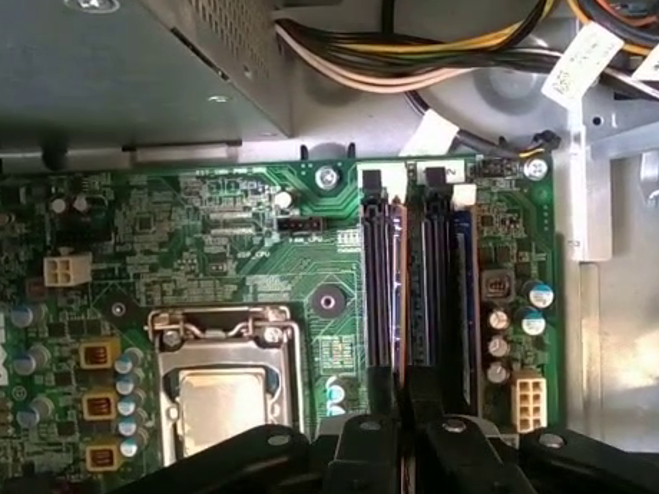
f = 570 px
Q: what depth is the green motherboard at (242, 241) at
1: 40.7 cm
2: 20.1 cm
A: 2
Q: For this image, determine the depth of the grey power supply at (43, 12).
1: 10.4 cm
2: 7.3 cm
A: 2
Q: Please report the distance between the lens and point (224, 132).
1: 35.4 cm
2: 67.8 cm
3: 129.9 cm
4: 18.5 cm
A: 4
